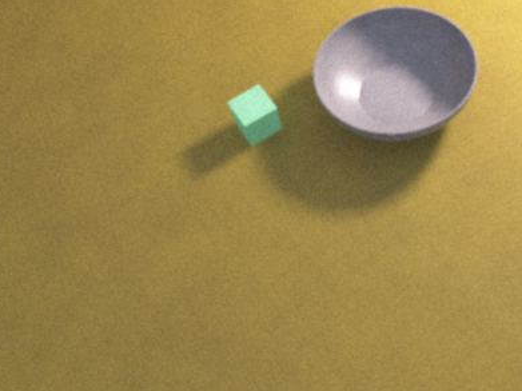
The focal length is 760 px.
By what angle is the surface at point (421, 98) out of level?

0°.

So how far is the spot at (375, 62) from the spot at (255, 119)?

16.0 cm.

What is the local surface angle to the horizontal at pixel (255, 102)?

0°.

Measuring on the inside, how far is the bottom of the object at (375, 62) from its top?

4.8 cm.

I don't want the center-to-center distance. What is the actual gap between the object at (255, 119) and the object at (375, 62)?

4.6 cm.

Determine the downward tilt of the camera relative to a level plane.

59°.

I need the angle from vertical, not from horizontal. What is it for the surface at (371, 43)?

51°.

